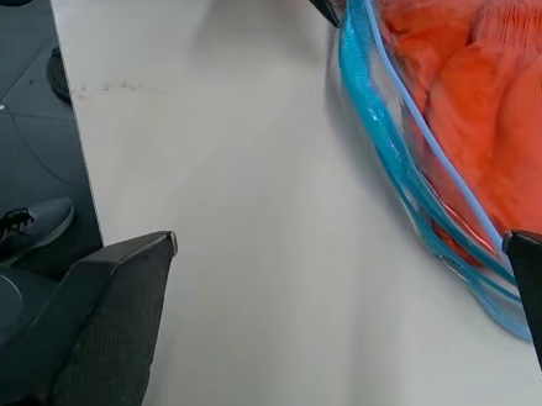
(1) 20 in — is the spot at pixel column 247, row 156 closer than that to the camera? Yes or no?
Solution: yes
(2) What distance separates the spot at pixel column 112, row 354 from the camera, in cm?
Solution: The camera is 7.0 cm from the spot at pixel column 112, row 354.
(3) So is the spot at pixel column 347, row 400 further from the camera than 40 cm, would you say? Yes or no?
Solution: no
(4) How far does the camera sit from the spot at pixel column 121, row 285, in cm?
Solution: Looks like 7.5 cm.
